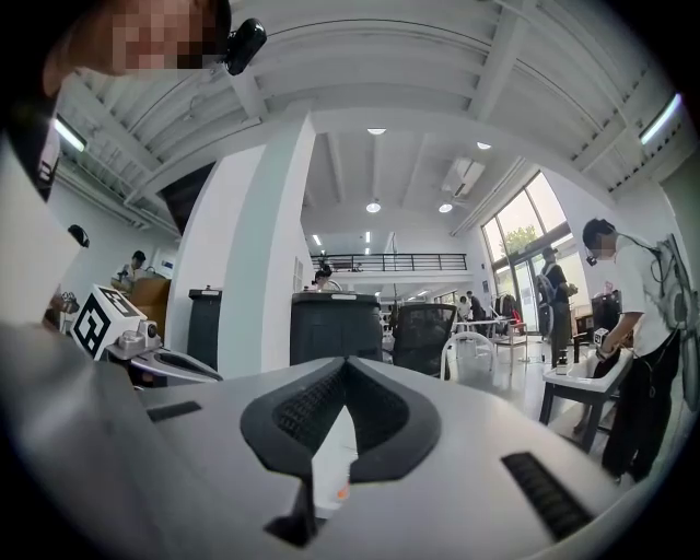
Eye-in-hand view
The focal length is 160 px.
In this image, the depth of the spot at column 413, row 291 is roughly 6.83 metres.
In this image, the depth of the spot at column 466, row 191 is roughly 4.61 metres.
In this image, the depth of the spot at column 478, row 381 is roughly 1.80 metres.
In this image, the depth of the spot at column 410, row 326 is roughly 1.09 metres.
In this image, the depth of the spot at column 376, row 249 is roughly 6.92 metres.
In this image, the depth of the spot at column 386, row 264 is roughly 6.51 metres.
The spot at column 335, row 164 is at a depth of 4.95 metres.
